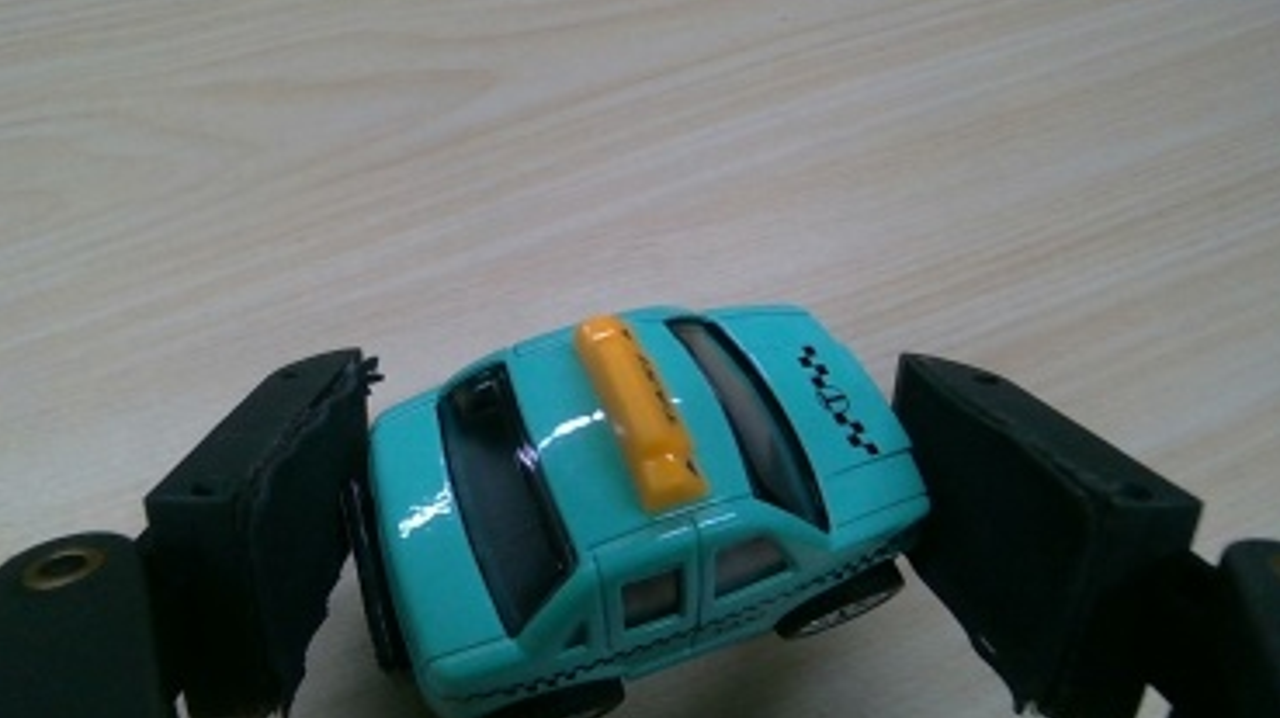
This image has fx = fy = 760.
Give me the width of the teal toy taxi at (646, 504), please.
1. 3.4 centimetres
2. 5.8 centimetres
1
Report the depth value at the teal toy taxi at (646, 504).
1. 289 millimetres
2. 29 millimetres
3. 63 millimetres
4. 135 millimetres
3
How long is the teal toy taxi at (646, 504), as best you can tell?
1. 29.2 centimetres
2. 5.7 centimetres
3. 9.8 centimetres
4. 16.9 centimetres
2
